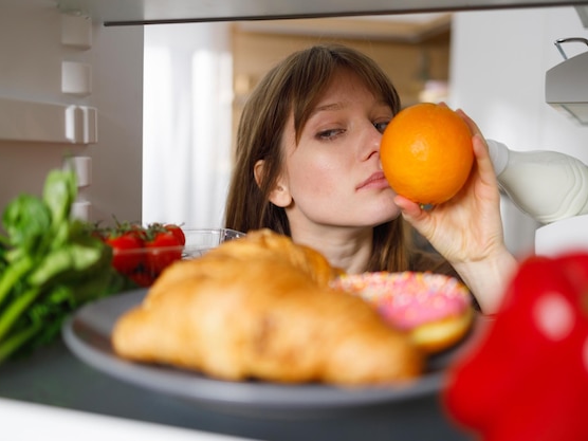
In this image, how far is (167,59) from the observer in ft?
11.9

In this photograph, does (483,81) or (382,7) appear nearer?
(382,7)

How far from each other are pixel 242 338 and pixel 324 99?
3.15 ft

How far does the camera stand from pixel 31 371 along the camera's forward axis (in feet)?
1.52

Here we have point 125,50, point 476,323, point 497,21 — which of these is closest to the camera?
point 476,323

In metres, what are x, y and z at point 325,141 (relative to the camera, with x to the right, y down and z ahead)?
(0.06, -0.16, 1.23)

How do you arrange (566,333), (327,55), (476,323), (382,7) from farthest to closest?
(327,55) → (382,7) → (476,323) → (566,333)

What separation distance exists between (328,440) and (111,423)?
0.13m

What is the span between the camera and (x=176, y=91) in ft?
12.1

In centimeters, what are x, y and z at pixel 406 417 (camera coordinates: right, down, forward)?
(7, 12, 40)

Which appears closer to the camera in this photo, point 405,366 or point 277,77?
point 405,366

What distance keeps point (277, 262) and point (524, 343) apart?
0.20 metres

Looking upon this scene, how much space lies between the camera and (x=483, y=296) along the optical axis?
3.79ft

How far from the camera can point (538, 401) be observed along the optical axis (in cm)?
29

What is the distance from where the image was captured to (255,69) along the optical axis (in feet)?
13.1

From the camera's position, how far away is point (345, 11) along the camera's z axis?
87 cm

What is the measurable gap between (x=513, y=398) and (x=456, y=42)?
12.5ft

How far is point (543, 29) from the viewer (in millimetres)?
2899

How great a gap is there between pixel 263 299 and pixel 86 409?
0.45 ft

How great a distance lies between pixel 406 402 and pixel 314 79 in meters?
0.96

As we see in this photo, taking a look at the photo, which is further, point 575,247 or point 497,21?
point 497,21

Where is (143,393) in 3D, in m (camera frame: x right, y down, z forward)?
(-0.10, 0.12, 0.43)

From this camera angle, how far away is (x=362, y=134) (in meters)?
1.19
